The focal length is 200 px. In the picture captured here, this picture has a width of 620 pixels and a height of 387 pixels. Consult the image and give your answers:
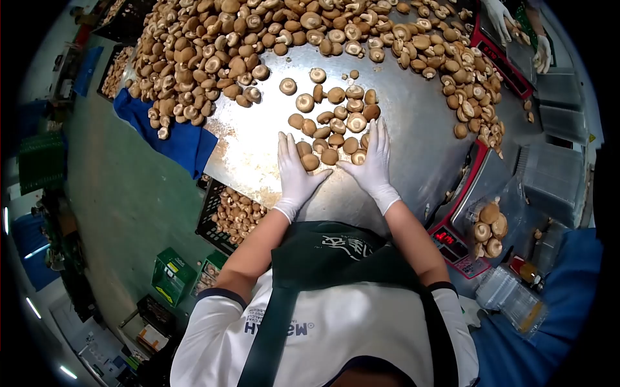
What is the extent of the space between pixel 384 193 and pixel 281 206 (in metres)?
0.225

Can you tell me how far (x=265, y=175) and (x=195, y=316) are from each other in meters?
0.365

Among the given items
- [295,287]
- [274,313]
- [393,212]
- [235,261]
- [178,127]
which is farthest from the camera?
[178,127]

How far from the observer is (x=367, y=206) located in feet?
1.574

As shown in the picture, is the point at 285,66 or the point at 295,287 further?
the point at 285,66

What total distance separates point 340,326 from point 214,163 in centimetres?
49.2

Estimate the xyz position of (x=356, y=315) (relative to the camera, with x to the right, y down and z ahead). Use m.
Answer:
(0.056, 0.139, 0.192)

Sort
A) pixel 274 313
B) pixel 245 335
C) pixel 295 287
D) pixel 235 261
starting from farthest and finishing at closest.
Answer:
pixel 235 261
pixel 295 287
pixel 274 313
pixel 245 335

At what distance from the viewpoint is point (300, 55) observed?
41.7cm

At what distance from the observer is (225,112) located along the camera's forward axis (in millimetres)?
470

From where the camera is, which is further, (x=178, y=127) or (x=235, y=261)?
(x=178, y=127)

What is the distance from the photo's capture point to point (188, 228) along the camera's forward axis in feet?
4.869

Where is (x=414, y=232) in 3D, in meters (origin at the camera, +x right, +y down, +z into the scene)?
(0.216, 0.078, 0.350)

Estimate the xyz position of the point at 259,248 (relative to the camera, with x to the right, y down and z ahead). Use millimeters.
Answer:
(-92, 105, 367)

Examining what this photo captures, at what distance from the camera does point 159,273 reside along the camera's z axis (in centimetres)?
156.8

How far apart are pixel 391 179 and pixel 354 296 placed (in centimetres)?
33.9

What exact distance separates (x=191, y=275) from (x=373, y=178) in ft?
6.105

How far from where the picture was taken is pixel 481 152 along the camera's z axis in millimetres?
338

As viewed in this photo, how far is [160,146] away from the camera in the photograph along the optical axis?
0.504m

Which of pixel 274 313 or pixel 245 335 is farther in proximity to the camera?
pixel 274 313

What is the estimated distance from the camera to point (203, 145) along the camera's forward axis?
0.492 meters

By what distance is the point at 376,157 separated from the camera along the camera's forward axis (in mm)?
400

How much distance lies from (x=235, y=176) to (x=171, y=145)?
0.255 metres
